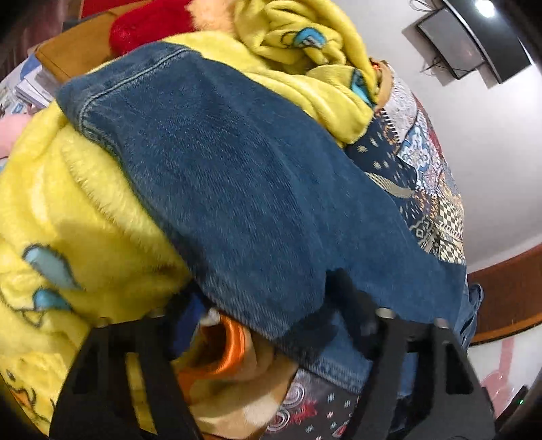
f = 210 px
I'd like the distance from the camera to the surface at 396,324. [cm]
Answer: 6.5 cm
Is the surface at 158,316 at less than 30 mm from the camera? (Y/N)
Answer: N
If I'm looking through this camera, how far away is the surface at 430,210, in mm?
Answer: 344 mm
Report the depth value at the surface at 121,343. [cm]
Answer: 5.0 cm
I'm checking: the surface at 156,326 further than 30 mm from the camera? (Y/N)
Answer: Y
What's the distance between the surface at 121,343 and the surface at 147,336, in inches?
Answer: 0.5 in
